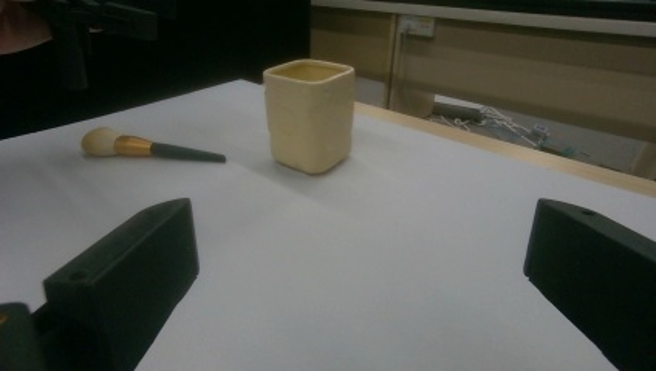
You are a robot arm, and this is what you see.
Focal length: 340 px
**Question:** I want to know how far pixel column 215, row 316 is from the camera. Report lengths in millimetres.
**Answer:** 231 mm.

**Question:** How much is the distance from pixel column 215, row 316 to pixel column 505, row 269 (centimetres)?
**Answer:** 22 cm.

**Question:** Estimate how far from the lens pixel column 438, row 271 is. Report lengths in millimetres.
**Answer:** 266 mm.

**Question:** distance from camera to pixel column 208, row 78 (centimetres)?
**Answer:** 83 cm.

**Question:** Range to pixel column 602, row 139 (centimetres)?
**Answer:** 168 cm.

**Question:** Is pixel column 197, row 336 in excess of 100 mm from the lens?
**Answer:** Yes.

